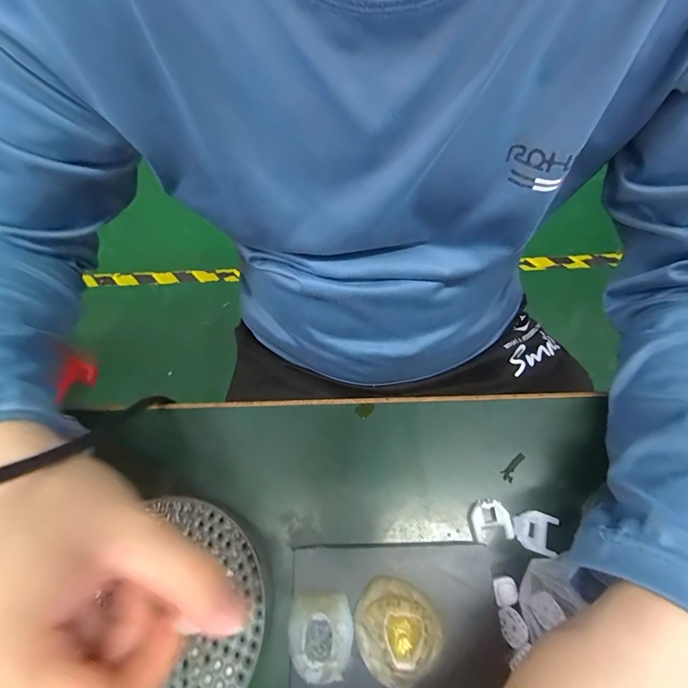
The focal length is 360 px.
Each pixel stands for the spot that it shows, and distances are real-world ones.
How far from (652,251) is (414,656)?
0.972 feet

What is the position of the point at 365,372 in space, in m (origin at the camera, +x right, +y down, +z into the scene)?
(0.023, 0.031, 0.388)

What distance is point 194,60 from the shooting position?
7.04 inches

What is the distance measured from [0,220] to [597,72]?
1.175 ft

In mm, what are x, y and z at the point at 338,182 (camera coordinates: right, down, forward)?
(-3, -105, 236)

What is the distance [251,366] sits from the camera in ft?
1.535

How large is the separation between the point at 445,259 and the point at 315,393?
0.233 metres

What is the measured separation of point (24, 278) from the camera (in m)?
0.248

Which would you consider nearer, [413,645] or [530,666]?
[530,666]

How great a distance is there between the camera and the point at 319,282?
1.034 feet

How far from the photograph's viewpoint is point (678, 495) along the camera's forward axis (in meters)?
0.150

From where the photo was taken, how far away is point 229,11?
164mm

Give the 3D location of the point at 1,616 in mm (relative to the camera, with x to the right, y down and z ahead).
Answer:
(-101, 81, 108)

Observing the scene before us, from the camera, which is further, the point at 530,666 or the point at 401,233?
the point at 401,233

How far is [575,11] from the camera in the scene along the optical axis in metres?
0.161

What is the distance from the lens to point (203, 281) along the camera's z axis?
1249mm

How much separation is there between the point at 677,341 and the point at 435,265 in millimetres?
163

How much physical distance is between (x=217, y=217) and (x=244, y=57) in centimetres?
11.3

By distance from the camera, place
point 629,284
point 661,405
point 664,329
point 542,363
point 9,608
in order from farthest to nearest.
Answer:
1. point 542,363
2. point 629,284
3. point 664,329
4. point 661,405
5. point 9,608

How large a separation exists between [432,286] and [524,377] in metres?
0.199

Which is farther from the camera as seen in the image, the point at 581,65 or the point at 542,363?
the point at 542,363

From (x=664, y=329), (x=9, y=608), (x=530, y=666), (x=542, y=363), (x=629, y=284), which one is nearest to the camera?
(x=9, y=608)

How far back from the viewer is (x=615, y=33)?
16.4cm
